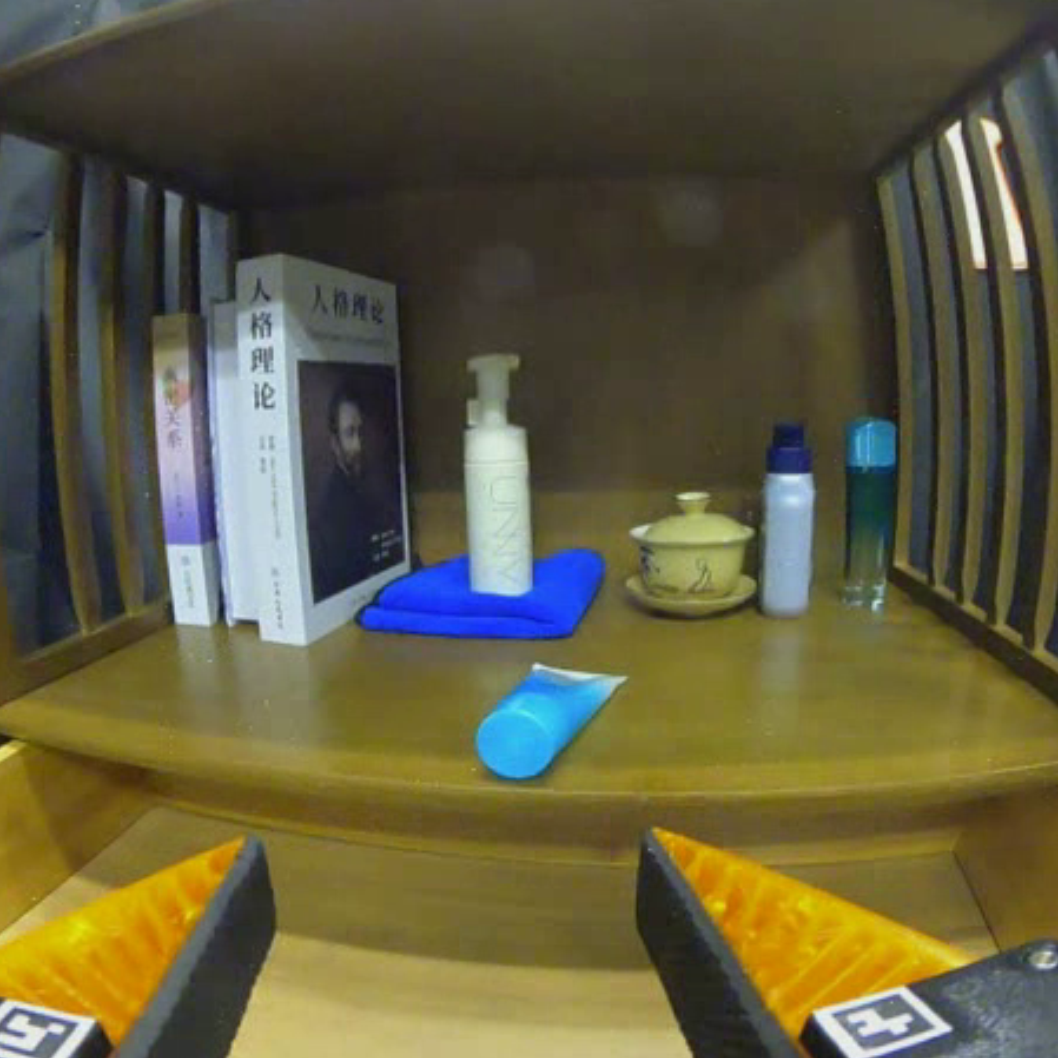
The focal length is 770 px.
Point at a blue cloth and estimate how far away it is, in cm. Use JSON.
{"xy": [427, 602], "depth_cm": 48.4}
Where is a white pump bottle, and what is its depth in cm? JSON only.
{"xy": [500, 547], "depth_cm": 51.2}
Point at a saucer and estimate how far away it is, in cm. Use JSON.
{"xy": [668, 606], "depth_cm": 47.2}
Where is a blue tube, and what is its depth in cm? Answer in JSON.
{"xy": [531, 724], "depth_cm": 27.7}
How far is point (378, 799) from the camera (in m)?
0.286
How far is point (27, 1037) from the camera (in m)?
0.061
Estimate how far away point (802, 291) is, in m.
0.532
